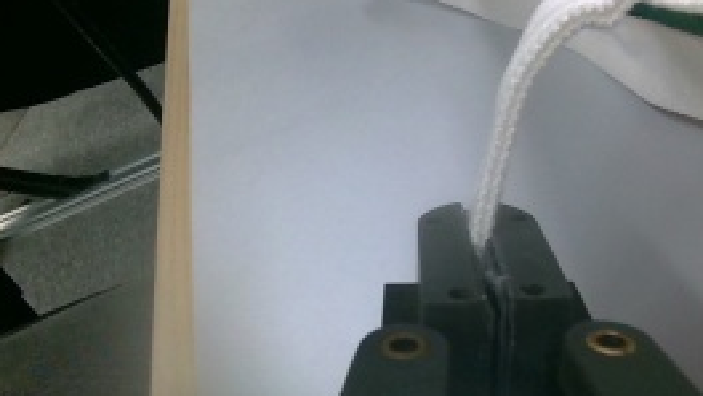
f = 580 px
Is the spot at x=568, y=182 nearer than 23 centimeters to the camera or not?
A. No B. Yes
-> B
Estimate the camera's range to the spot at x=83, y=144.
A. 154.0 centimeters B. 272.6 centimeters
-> A
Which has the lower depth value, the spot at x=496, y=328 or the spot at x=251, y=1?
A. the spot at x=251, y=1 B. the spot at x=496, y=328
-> B
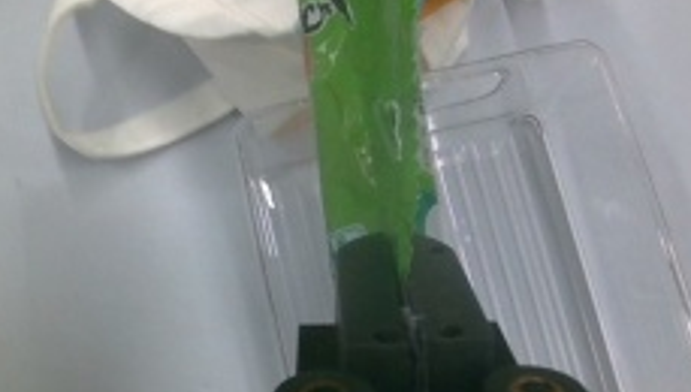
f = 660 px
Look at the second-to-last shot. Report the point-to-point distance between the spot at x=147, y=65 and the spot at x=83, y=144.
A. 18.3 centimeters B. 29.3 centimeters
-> B
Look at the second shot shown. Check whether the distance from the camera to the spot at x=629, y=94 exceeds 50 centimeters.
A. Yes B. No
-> B
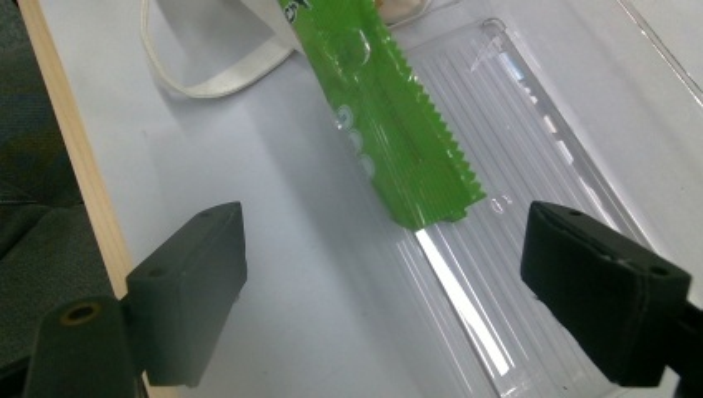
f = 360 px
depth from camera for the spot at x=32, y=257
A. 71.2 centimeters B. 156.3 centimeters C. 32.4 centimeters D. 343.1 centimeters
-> C
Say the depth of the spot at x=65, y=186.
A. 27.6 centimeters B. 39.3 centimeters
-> B
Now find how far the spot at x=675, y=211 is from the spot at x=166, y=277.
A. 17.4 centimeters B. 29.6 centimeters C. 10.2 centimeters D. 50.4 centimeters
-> B
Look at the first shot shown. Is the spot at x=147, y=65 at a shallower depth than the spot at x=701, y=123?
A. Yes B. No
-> B
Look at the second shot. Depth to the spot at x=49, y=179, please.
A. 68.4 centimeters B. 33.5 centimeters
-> B
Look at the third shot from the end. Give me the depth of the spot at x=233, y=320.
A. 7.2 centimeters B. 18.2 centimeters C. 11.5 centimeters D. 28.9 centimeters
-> B
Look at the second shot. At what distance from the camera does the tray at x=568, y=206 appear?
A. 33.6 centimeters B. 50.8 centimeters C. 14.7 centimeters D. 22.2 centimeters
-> A
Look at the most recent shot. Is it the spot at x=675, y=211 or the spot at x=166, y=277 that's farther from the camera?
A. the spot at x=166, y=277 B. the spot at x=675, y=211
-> B
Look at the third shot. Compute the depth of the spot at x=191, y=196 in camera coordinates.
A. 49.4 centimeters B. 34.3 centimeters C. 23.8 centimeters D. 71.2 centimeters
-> C
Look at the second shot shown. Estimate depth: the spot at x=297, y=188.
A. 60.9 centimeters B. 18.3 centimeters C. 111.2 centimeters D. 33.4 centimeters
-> D
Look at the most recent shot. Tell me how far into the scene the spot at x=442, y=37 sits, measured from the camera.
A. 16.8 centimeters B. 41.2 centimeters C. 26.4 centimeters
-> C
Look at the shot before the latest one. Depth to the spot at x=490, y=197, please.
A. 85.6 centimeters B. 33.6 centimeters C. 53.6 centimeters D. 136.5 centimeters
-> B
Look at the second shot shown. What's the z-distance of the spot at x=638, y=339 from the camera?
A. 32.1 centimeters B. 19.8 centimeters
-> A
